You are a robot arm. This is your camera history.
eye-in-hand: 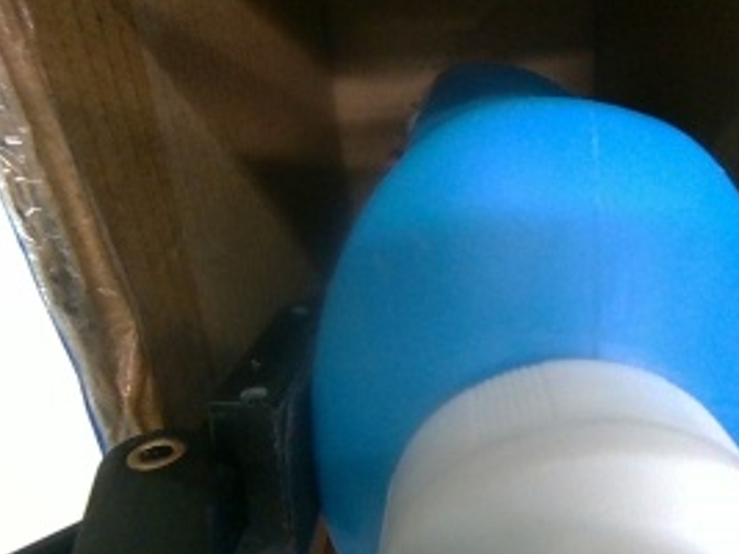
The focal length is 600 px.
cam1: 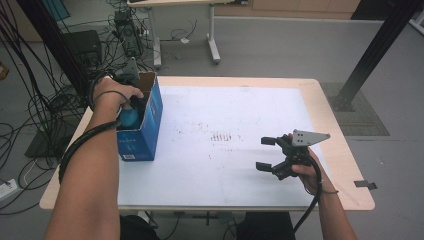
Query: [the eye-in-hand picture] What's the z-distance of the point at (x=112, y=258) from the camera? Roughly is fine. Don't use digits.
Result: Six centimetres.
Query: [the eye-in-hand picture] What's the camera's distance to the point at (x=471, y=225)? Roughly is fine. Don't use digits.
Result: Six centimetres.
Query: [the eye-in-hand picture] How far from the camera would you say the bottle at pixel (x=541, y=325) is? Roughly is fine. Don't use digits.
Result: Six centimetres.
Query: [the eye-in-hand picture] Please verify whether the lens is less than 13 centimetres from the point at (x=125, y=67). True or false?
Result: True.
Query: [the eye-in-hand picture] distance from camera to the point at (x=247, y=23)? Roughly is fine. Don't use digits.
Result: Eleven centimetres.
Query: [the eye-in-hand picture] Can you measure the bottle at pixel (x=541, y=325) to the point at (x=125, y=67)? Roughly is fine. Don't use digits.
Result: Five centimetres.
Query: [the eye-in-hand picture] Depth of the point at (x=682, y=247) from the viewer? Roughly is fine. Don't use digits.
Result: Six centimetres.
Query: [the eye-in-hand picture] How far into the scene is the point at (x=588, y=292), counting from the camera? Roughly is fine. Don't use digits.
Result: Six centimetres.
